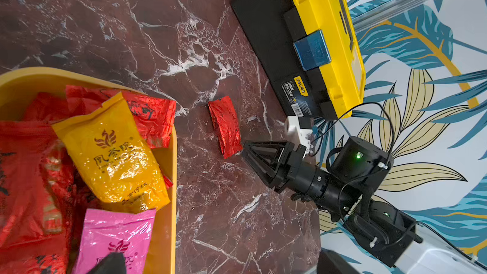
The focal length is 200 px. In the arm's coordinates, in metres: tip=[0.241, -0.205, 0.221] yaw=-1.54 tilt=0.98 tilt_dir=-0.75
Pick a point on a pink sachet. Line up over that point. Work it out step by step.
Pink sachet: pixel (115, 237)
Spot straight below the gripper: (124, 225)
Error right in the image ≈ -0.004 m
Error up in the image ≈ -0.009 m
Image right, in the arm's axes = (cos(yaw), sin(yaw)) = (cos(-1.54), sin(-1.54)) = (0.031, -1.000)
Image up, in the arm's axes = (-sin(yaw), cos(yaw)) = (1.000, 0.031)
Move = error right × image right + error up × image up = -0.004 × (0.031, -1.000) + (-0.009) × (1.000, 0.031) = (-0.009, 0.004) m
New position = tip + move = (0.241, -0.205) + (-0.009, 0.004) = (0.232, -0.201) m
Length of the move = √((-0.009)² + 0.004²) = 0.010 m
Lined up before moving (within 0.02 m)? 0.010 < 0.02, so yes
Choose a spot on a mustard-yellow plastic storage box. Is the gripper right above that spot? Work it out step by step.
Mustard-yellow plastic storage box: pixel (8, 92)
Spot straight below the gripper: (124, 225)
Error right in the image ≈ -0.079 m
Error up in the image ≈ 0.100 m
Image right, in the arm's axes = (cos(yaw), sin(yaw)) = (cos(-1.54), sin(-1.54)) = (0.031, -1.000)
Image up, in the arm's axes = (-sin(yaw), cos(yaw)) = (1.000, 0.031)
Move = error right × image right + error up × image up = -0.079 × (0.031, -1.000) + 0.100 × (1.000, 0.031) = (0.098, 0.082) m
New position = tip + move = (0.241, -0.205) + (0.098, 0.082) = (0.339, -0.123) m
Length of the move = √(0.098² + 0.082²) = 0.128 m
Lined up (within 0.02 m)? 0.128 ≥ 0.02, so no
